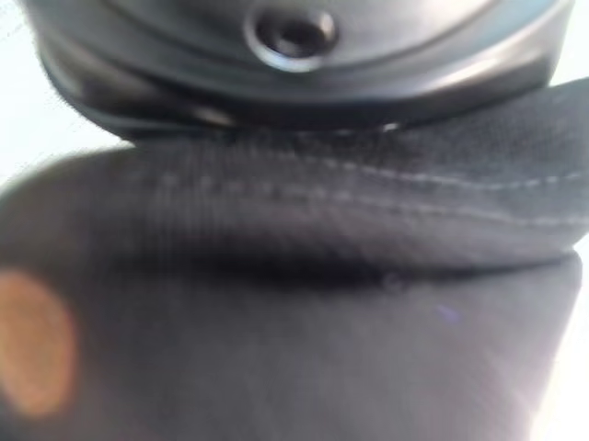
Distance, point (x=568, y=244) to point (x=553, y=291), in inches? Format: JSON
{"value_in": 0.5}

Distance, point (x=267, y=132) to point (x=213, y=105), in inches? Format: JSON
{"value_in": 0.4}

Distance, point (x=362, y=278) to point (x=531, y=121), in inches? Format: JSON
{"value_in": 2.1}

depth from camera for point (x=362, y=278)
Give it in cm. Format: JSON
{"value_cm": 5.7}

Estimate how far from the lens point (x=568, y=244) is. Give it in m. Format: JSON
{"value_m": 0.067}

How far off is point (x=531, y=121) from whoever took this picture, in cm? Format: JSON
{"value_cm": 6.3}

